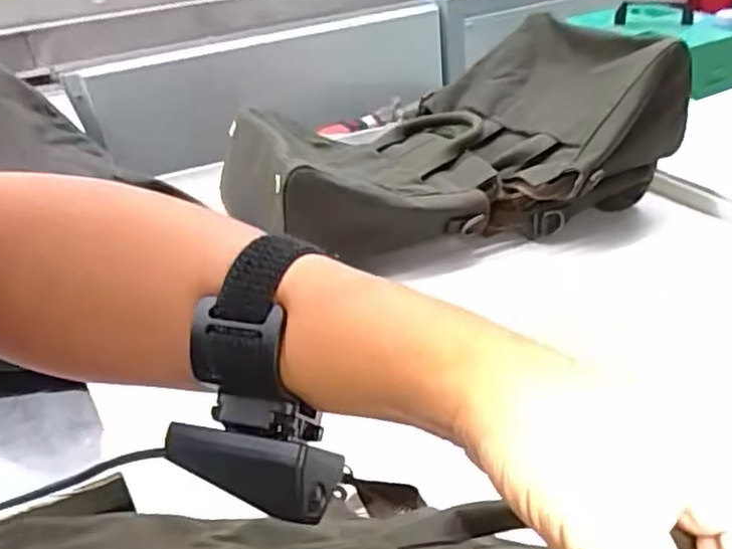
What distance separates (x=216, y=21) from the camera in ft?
3.914

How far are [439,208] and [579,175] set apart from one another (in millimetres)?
131

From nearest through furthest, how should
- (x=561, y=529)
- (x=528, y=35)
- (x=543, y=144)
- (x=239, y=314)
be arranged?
(x=561, y=529) → (x=239, y=314) → (x=543, y=144) → (x=528, y=35)

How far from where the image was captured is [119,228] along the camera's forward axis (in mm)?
278

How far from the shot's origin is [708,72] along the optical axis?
1.135m

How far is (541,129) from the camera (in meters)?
0.704

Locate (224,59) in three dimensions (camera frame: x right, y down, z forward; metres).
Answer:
(-0.231, -0.355, 1.180)

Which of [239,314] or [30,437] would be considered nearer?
[239,314]

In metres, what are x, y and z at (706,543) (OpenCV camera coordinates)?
(0.113, 0.089, 0.215)

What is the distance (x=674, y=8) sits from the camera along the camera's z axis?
1.270m

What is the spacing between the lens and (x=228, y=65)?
3.878 feet

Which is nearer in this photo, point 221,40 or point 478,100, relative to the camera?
point 478,100

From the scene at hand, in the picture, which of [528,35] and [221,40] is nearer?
[528,35]

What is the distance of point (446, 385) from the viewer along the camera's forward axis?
0.221 metres

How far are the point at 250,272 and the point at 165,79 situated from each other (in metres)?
1.002

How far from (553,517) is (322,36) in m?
1.137

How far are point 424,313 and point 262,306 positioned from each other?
6.0cm

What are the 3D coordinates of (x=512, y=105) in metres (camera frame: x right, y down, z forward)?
(0.167, -0.191, 0.772)

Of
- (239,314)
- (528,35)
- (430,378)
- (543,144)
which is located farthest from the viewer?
(528,35)

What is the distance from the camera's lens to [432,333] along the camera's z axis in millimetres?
228

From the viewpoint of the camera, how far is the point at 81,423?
543 millimetres

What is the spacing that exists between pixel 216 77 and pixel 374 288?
1.019 metres

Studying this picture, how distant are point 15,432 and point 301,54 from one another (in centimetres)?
86.4
